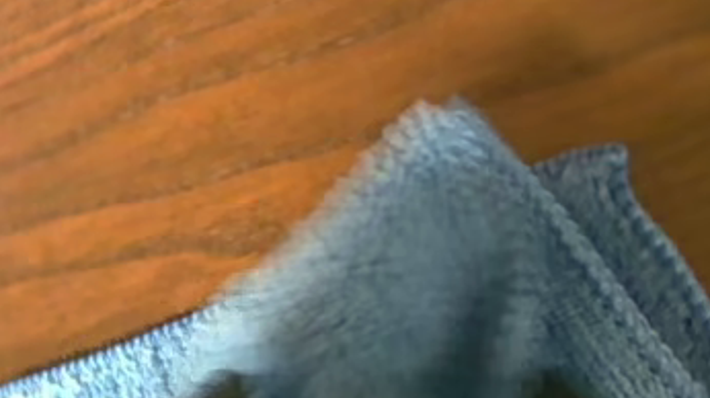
Which is nearest the camera out of the surface at x=76, y=197 and the surface at x=694, y=384? Answer: the surface at x=694, y=384
is the surface at x=214, y=58 nearer to camera compared to the surface at x=470, y=316 Answer: no
Depth of the surface at x=651, y=204 from the viewer (inches)? Answer: approximately 5.2 inches
Compute the norm of the vector from the surface at x=694, y=384 to the surface at x=405, y=390. I need it in inches. Answer: approximately 2.1 inches
distance from camera to the surface at x=624, y=353 (inches)? Answer: approximately 4.9 inches
Please report the distance between the lens and the surface at x=405, y=390. I need it in inches. Answer: approximately 5.3 inches
Can you measure the surface at x=76, y=197 to the surface at x=651, y=204 (inches)? Answer: approximately 5.5 inches
